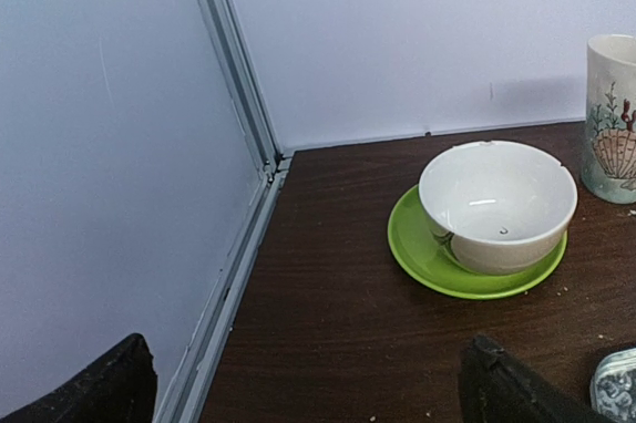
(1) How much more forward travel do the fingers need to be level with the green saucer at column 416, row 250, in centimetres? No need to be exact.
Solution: 17 cm.
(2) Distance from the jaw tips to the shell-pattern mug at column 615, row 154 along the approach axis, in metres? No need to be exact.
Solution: 0.16 m.
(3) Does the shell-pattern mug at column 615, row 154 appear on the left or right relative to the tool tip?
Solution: Right.
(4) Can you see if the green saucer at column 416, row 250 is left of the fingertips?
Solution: No.
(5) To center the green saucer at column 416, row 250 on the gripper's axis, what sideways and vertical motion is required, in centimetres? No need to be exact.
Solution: Right 9 cm, down 9 cm.
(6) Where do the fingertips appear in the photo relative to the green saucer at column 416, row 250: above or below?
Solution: Below.
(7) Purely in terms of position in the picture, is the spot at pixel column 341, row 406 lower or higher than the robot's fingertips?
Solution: Lower.
